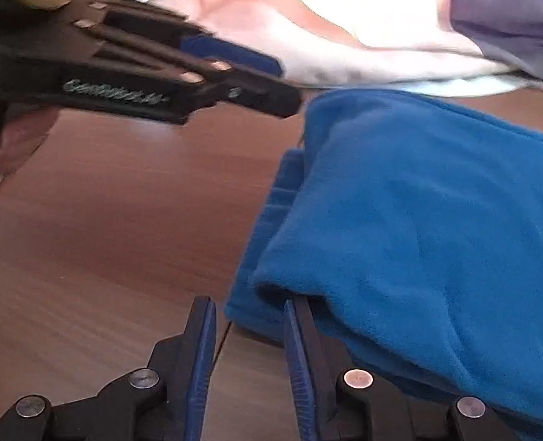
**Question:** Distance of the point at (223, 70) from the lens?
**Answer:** 15.6 cm or so.

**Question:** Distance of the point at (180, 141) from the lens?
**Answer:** 31.6 cm or so.

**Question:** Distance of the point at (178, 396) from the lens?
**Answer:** 7.6 cm or so.

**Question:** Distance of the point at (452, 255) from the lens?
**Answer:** 13.8 cm or so.

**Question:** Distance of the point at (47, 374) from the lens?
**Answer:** 19.1 cm or so.

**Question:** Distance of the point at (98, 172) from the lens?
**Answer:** 30.4 cm or so.

